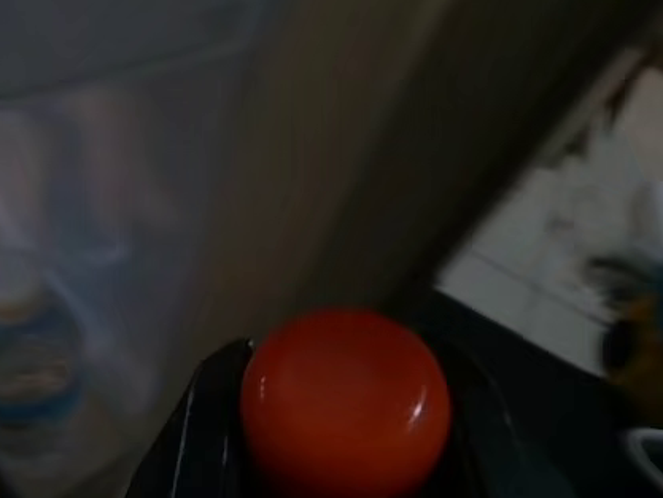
Q: Find how much deeper point (535, 287) is than point (361, 452) in this image.
A: 92.1 cm
Q: Find how much deeper point (557, 315) is than point (240, 377) in this image.
A: 89.3 cm
Q: Find how much deeper point (557, 381) is than point (298, 384) in this image.
A: 83.7 cm
Q: Is distance camera to point (593, 199) smaller than 200 cm? Answer yes or no.
A: yes
